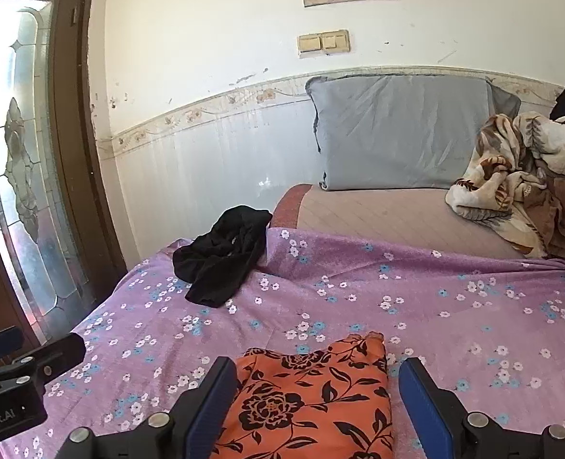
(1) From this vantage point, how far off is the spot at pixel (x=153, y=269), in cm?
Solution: Roughly 93.6 centimetres from the viewpoint.
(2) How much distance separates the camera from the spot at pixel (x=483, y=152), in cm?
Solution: The depth is 66.8 centimetres.
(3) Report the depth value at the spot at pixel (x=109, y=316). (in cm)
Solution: 70.9 centimetres from the camera.
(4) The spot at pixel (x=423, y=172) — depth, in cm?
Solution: It's roughly 75.4 centimetres from the lens.
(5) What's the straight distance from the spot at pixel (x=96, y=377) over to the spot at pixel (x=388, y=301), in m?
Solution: About 0.650 metres apart.
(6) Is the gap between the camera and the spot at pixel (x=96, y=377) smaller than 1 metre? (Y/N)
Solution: Y
